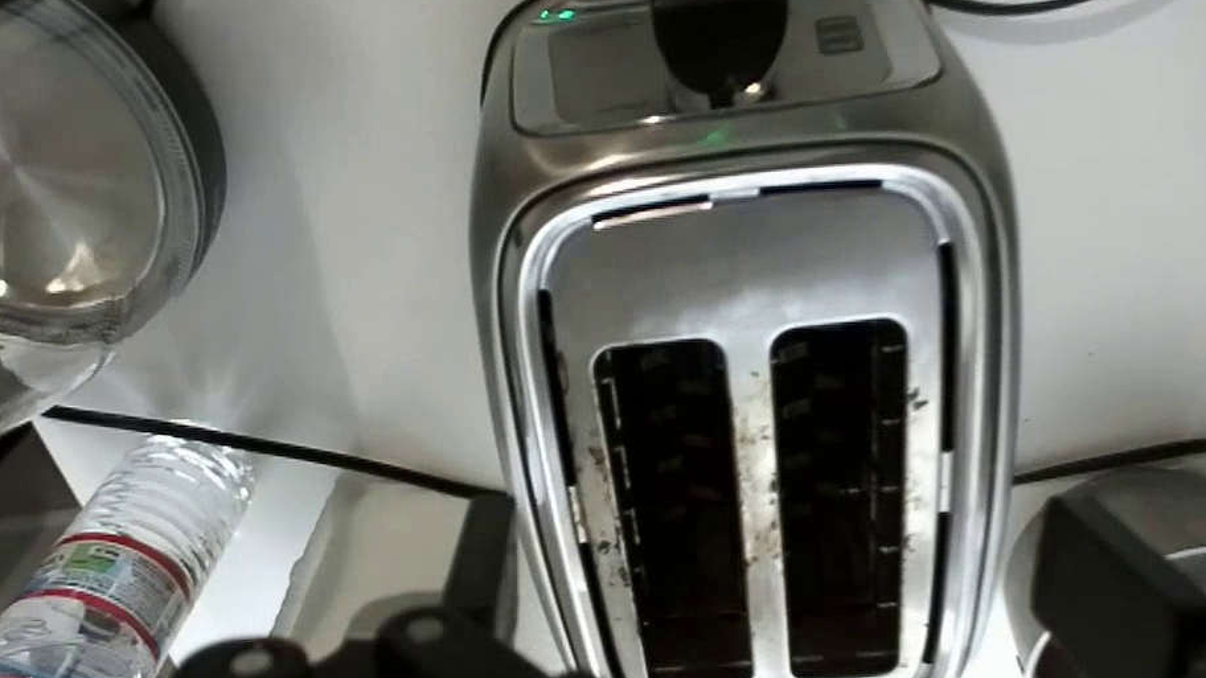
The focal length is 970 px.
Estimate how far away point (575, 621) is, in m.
0.319
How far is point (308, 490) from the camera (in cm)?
52.4
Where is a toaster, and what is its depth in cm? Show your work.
Pixel: (746, 200)
Opposite edges: (488, 378), (1015, 312)
Apparent span = sqrt((1015 - 488)^2 + (378 - 312)^2) = 531 px
Actual span ≈ 14.2 cm
Distance from the camera = focal length * actual span / apparent span = 970 * 14.2 / 531 = 25.9 cm
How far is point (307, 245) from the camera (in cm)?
44.5
